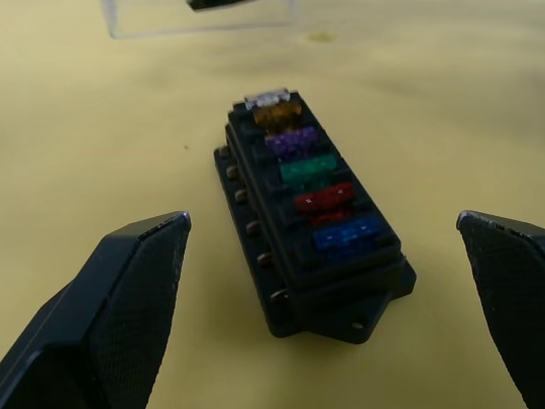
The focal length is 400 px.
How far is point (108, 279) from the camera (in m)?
0.065
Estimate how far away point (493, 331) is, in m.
0.086
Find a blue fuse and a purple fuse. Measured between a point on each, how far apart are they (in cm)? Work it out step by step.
Blue fuse: at (346, 239), depth ≈ 12.4 cm
Purple fuse: at (293, 145), depth ≈ 15.3 cm
Offset in the image plane ≈ 3.6 cm
Depth offset = 15.3 - 12.4 = 2.9 cm
Straight-line distance = √(offset in the image plane² + depth offset²) = √(3.6² + 2.9²) = 4.6 cm
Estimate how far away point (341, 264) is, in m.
0.123
